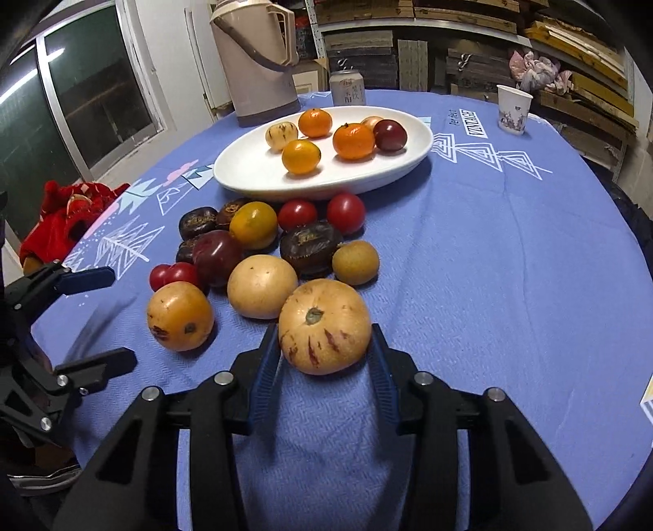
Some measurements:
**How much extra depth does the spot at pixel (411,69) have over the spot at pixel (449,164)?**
approx. 72.0 cm

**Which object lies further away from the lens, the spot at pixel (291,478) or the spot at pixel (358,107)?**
the spot at pixel (358,107)

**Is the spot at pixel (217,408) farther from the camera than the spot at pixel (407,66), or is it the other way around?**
the spot at pixel (407,66)

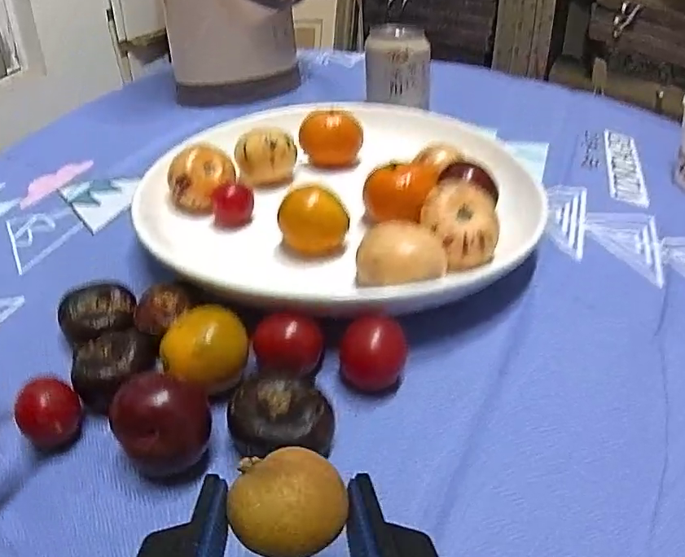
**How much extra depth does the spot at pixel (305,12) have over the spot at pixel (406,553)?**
approx. 126.3 cm

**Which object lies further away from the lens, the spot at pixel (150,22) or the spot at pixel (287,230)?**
the spot at pixel (150,22)

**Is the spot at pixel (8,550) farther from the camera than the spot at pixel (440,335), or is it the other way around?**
the spot at pixel (440,335)

